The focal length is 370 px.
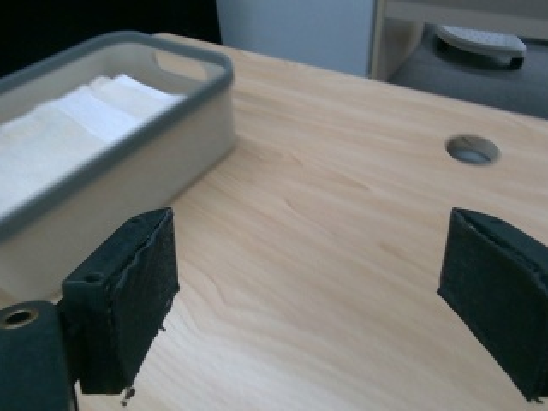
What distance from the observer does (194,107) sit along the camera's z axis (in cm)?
30.8

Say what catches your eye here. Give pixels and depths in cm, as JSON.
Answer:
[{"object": "folded cream towel", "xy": [43, 142], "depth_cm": 33.1}, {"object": "grey tub", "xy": [172, 146], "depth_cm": 30.9}]

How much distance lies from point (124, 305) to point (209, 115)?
0.283 metres

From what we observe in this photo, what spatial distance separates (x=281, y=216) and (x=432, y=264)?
0.125m

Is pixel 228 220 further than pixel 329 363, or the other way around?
pixel 228 220

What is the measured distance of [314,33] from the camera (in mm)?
1447

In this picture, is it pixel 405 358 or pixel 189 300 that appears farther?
pixel 189 300

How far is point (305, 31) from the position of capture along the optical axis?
145.7cm

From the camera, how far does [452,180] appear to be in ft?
1.092

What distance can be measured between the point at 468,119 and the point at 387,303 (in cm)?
25.2

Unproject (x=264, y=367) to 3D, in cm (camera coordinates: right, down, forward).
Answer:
(-0.6, 10.1, 23.2)

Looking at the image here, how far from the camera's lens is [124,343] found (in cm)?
6.8

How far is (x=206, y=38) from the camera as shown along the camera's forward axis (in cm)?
146.0

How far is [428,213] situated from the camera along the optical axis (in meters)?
0.309

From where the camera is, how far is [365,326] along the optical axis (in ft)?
0.803

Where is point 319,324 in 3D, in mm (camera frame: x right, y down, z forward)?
(30, 80, 249)

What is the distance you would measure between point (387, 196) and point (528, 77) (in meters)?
1.598

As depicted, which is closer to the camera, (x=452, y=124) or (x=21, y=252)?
(x=21, y=252)
